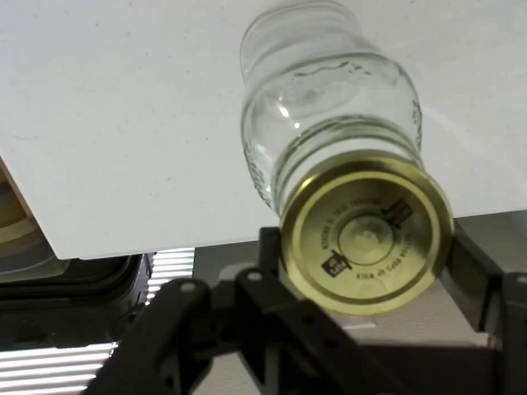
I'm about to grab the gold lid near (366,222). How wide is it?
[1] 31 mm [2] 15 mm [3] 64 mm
[3] 64 mm
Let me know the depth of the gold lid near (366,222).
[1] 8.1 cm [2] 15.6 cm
[2] 15.6 cm
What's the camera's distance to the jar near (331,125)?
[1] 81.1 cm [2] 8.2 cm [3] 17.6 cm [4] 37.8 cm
[3] 17.6 cm
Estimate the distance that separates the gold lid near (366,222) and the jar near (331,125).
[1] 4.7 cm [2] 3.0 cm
[1] 4.7 cm
